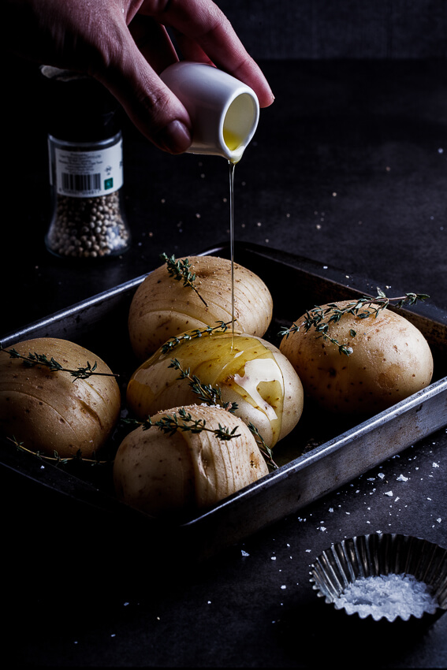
the glass spice jar vs the potato at (228, 373) nearer:
The potato
larger of pair the glass spice jar and the thyme sprig at (352, 308):
The glass spice jar
object length the potato at (228, 373):
0.088 meters
est. length of the stream of olive oil:
0.097 meters
object width the glass spice jar:
0.050 meters
camera depth of the thyme sprig at (352, 308):
0.728 meters
the stream of olive oil depth from viewpoint:
0.752 meters
